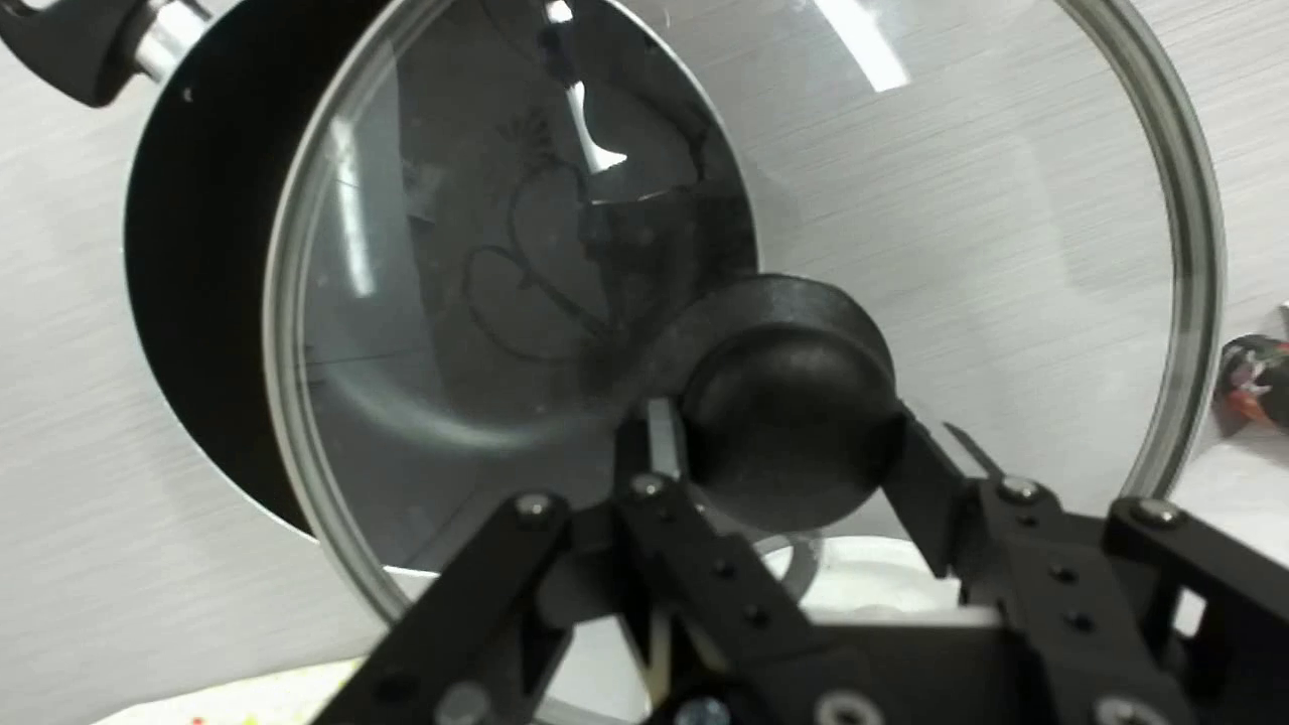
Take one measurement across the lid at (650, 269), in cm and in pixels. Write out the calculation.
True size ≈ 23.3 cm
Endpoints: (266, 328), (1212, 185)
Size in the image = √((1212 - 266)² + (328 - 185)²) = 957 px
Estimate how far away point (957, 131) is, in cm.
35.3
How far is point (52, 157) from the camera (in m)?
0.364
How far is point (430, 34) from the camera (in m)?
0.173
